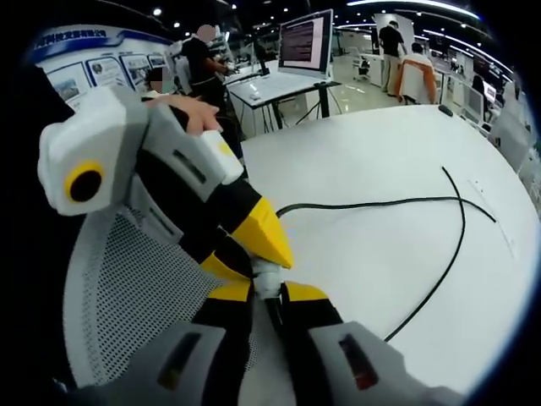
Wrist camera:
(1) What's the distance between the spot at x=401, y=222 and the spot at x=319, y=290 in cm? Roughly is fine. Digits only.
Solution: 27
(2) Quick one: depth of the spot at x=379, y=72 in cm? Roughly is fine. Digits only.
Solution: 257
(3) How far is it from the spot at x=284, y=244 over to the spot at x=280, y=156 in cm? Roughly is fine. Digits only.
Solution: 38
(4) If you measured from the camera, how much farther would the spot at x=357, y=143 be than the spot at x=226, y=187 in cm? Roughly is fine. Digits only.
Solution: 33
